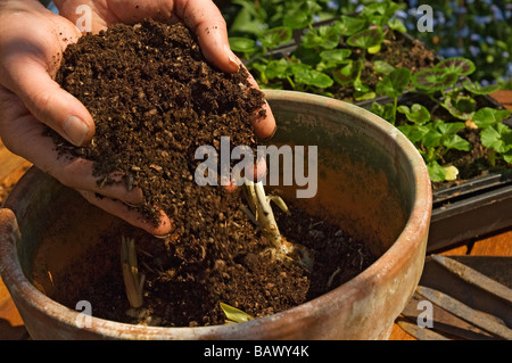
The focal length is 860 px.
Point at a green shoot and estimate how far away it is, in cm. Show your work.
Location: (271, 225)
Endpoints: (245, 180), (307, 270)
Apparent span = sqrt((307 - 245)**2 + (270 - 180)**2) = 109 px
Real span ~ 8.0 cm
Depth = focal length * real span / apparent span = 860 * 8.0 / 109 = 63.1 cm
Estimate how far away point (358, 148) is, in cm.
60.8
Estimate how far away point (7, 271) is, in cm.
50.6
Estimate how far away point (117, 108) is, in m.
0.552
